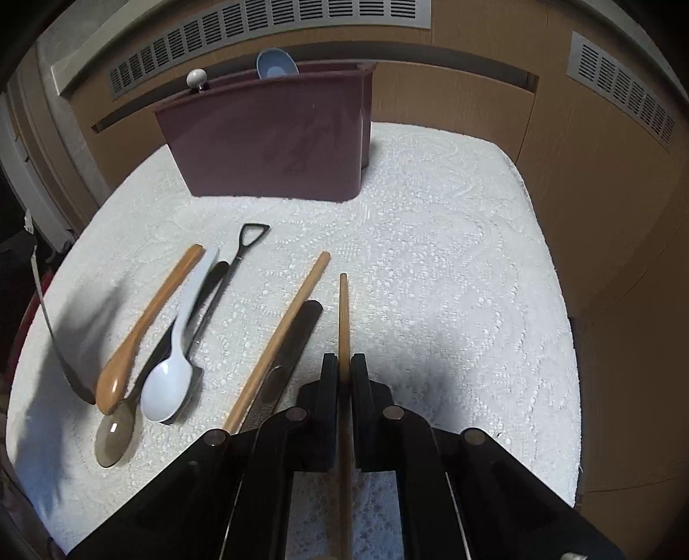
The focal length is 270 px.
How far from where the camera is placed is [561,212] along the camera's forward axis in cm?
33.6

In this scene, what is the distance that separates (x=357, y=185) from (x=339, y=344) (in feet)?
0.423

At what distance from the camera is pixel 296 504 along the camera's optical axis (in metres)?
0.092

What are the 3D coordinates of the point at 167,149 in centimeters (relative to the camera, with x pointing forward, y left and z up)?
(33.3, 30.3, 24.6)

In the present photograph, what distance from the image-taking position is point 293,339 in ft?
0.450

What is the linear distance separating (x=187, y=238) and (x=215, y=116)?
0.339 feet

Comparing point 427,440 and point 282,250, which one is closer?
point 427,440

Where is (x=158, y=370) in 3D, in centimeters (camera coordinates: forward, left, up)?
(12.4, 10.9, -4.6)

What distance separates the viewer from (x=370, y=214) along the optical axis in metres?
0.195

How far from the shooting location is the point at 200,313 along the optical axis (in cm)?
15.2

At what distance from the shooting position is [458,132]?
0.972 feet

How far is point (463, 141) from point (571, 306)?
0.583 meters

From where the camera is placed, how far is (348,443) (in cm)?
10.9

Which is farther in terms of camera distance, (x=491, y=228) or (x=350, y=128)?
(x=491, y=228)

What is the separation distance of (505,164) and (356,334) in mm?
274

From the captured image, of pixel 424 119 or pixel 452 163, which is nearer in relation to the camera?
pixel 452 163

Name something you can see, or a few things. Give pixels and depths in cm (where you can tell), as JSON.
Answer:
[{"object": "maroon utensil holder", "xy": [275, 138], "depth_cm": 16.3}, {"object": "wooden spoon", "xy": [142, 327], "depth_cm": 14.5}, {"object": "thin wooden chopstick", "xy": [343, 310], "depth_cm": 14.8}, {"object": "blue spoon", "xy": [275, 64]}, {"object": "white plastic spoon", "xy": [172, 379], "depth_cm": 12.3}]

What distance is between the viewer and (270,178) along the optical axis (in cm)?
19.6
